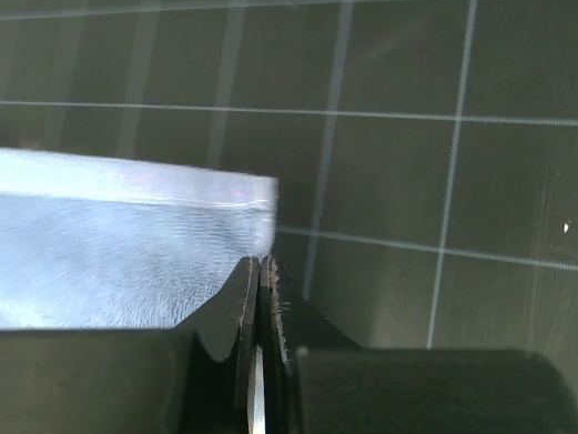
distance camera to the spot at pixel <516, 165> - 34 centimeters
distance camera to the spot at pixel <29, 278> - 18 centimeters
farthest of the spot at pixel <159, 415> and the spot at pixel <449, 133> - the spot at pixel <449, 133>
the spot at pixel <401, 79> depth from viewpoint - 37 centimeters
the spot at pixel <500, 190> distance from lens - 34 centimeters
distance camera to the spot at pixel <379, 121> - 37 centimeters
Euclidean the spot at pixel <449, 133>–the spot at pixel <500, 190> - 6 centimeters
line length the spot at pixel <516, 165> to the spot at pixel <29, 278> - 34 centimeters
